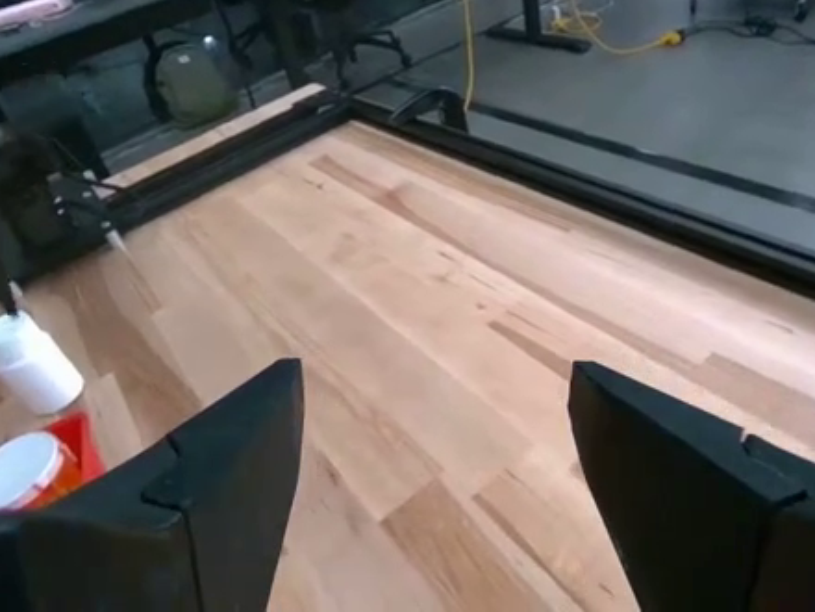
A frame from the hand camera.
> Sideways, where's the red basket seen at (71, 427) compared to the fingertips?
left: 19.0 centimetres
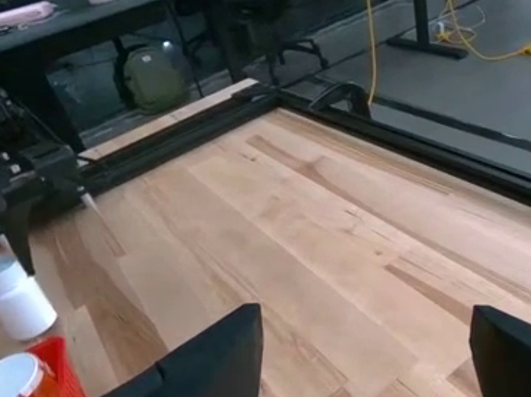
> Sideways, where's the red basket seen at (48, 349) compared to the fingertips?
left: 20.8 centimetres
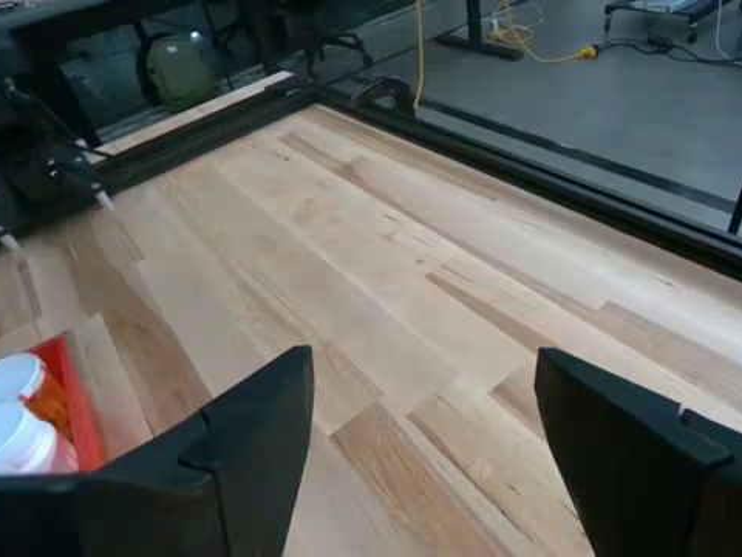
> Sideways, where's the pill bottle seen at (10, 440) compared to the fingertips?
left: 20.1 centimetres
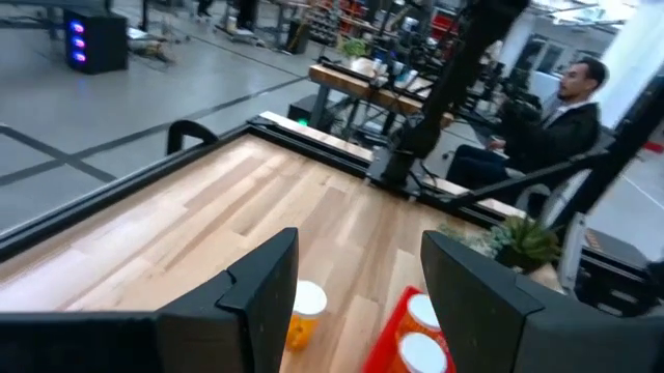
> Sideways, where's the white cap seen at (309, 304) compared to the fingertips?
left: 3.6 centimetres
